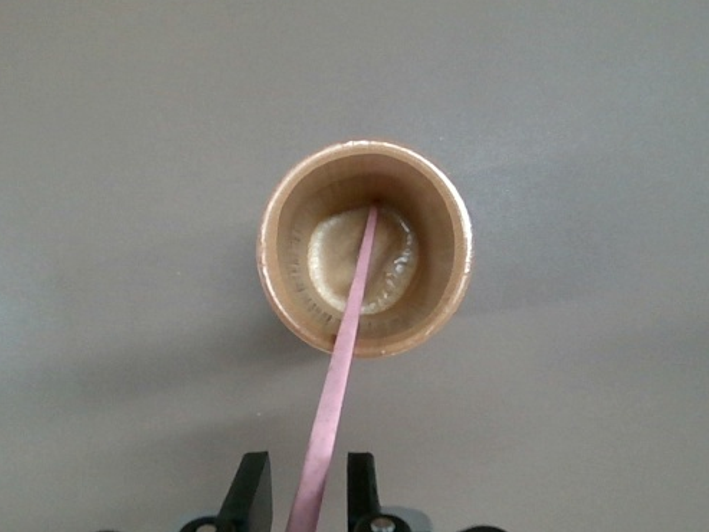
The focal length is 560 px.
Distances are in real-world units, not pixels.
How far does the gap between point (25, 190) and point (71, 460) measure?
167 mm

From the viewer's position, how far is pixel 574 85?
33.2 centimetres

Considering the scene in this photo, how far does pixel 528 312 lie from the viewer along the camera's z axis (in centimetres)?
33.1

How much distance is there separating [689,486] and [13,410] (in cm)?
41.2

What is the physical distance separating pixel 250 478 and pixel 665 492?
0.296 m

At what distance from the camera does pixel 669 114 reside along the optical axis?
33.2 centimetres

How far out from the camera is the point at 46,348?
332mm

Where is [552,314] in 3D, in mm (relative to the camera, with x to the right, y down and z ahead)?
(118, 29, 331)

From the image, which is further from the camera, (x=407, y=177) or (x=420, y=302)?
(x=420, y=302)

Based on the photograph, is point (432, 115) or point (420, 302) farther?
point (432, 115)

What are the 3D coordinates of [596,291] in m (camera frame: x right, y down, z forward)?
(0.143, 0.015, 0.331)

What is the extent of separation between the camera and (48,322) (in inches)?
13.07

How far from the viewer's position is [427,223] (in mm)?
256

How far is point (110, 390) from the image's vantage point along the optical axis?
332 millimetres

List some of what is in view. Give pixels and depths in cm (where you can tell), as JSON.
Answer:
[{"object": "orange-brown cup", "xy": [435, 258]}, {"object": "pink chopstick", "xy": [338, 381], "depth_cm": 18.5}]

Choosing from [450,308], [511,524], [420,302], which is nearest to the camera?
[450,308]

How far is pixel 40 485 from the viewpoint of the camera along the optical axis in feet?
1.086

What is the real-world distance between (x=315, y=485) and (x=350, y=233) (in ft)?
0.614
